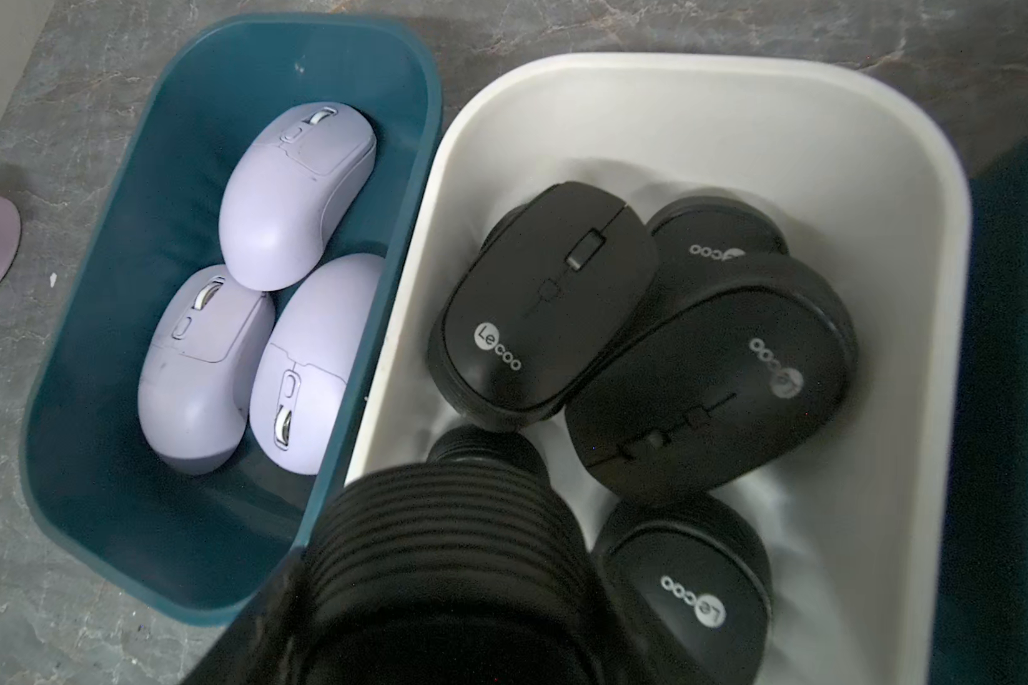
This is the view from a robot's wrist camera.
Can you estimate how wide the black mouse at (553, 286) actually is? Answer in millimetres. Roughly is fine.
Somewhere near 55 mm.
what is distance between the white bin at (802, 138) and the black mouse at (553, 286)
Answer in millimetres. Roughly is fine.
My estimate is 98 mm.
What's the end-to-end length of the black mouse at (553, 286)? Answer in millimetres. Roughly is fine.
I'd guess 94 mm.
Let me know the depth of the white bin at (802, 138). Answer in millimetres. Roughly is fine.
145 mm.
